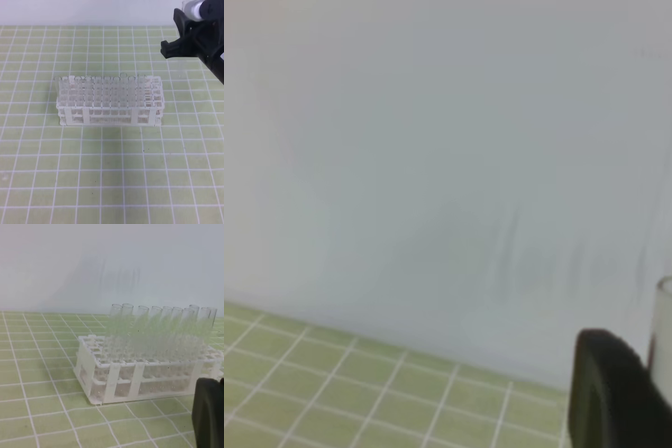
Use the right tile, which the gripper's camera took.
The estimated depth of the point at <259, 243> from the camera is 24.3 inches.
Measured from the camera, the point at <469, 304> is 23.3 inches away.
As the crow flies, the point at <650, 109> to the point at <234, 8> is 12.7 inches.
Along the camera's viewing axis, the point at <539, 200> is 21.3 inches out.
From the point at <539, 200> to the point at <585, 229> it is 1.7 inches.
Going straight from the point at <484, 121> to the point at <259, 243> covers 9.5 inches.
The point at <585, 229> lies at roughly 21.3 inches from the camera.
Looking through the camera, the point at <234, 8> is about 21.0 inches away.
